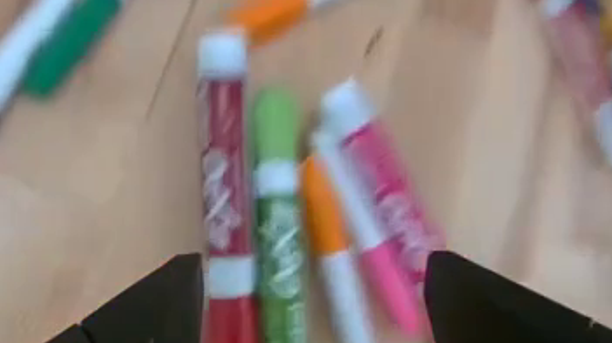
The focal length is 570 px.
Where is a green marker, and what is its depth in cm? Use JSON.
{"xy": [278, 239], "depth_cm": 20.1}
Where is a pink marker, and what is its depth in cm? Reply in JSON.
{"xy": [387, 195], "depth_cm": 21.8}
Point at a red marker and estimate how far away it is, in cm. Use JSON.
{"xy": [225, 195], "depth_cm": 20.0}
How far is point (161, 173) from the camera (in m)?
0.203
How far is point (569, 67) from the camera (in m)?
0.276
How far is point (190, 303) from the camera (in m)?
0.092
